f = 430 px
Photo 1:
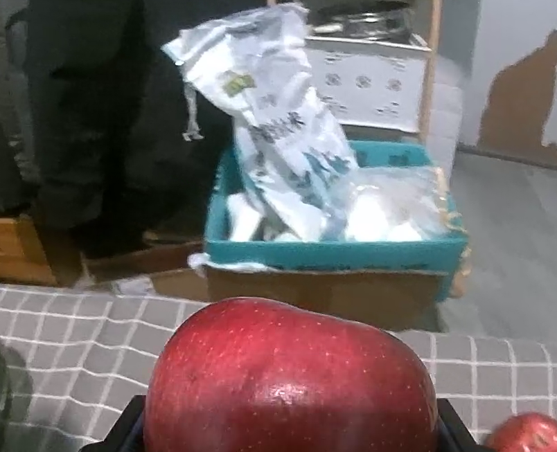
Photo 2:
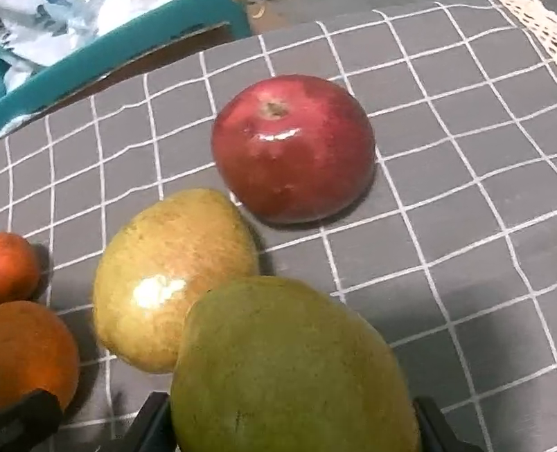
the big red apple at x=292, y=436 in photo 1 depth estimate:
7.0 cm
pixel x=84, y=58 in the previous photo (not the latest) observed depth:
52.3 cm
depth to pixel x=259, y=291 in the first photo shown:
58.3 cm
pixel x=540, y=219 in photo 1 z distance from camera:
121.9 cm
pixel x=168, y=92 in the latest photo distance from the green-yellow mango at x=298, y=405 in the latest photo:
23.8 cm
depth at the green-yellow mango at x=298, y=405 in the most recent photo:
7.6 cm
